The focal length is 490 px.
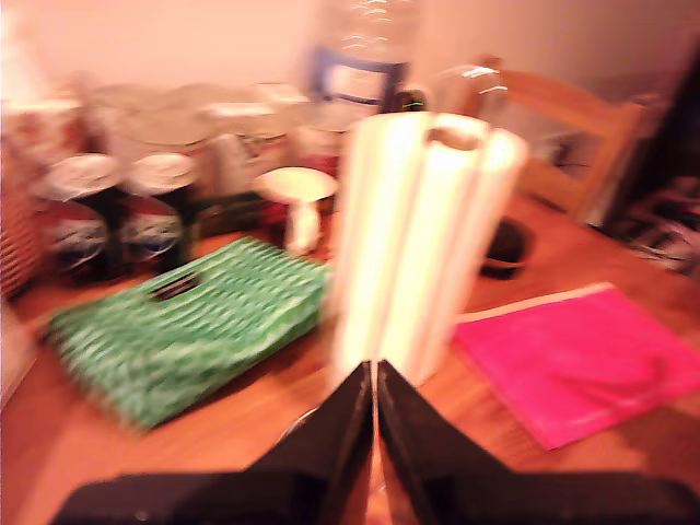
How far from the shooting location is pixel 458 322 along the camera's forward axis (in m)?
0.52

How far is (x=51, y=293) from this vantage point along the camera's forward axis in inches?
18.45

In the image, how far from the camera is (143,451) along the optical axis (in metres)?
0.35

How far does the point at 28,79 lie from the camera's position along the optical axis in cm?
52.5

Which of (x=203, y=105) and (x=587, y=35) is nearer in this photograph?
(x=203, y=105)

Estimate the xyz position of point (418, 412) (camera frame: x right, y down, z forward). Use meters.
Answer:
(0.012, 0.029, 0.100)

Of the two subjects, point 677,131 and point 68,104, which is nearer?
point 68,104

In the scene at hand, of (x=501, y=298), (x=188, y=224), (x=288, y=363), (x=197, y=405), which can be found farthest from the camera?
(x=501, y=298)

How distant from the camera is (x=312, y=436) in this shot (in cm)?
9.1

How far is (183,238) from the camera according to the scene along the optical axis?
50.5 cm

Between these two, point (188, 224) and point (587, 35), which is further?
point (587, 35)

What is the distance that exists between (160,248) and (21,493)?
24.5cm

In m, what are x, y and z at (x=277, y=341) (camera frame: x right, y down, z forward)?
(-0.067, 0.061, 0.413)

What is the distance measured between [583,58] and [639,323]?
2.745 feet

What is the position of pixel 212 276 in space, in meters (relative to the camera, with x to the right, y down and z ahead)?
(-0.145, 0.008, 0.496)

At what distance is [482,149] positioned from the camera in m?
0.33

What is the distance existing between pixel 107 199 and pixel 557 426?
1.466ft

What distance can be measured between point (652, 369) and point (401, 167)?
1.242 feet

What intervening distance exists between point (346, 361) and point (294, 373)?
4.7 cm

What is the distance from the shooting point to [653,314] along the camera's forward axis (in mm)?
591

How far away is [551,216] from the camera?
782 mm

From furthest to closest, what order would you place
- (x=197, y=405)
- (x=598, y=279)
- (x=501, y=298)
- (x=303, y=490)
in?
(x=598, y=279) > (x=501, y=298) > (x=197, y=405) > (x=303, y=490)

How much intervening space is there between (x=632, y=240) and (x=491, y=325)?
66.5 cm
